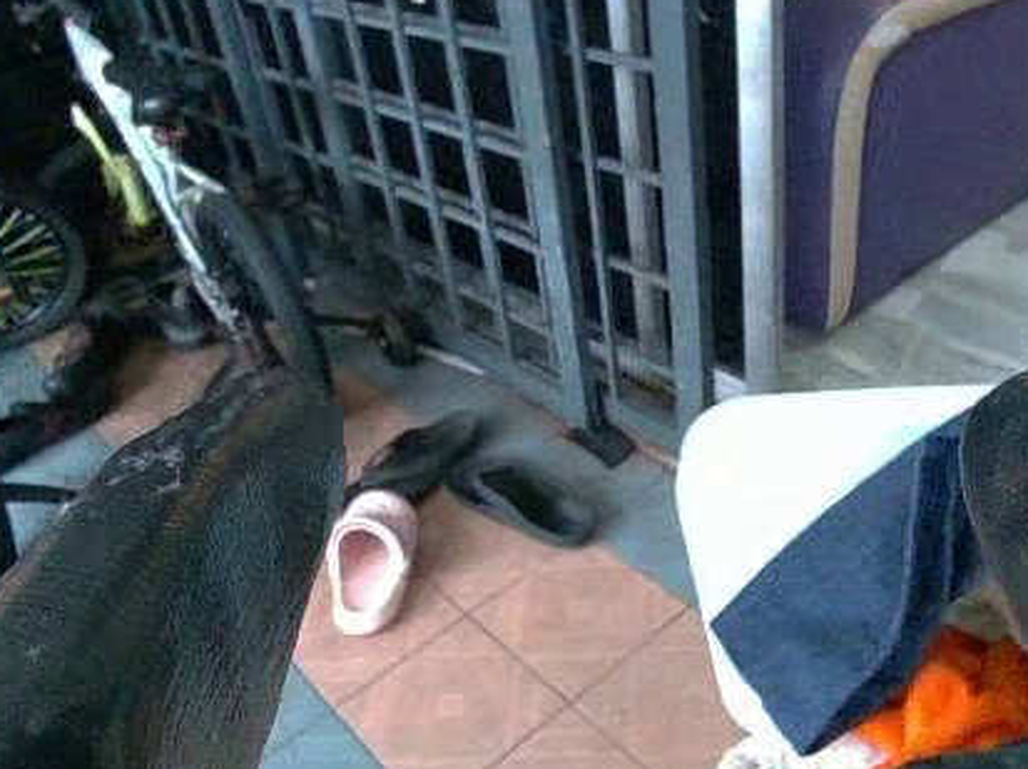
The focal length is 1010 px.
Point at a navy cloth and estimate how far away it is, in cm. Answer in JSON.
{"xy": [827, 628], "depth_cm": 26.7}
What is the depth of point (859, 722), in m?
0.26
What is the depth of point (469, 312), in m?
1.44
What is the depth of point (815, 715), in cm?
26.4
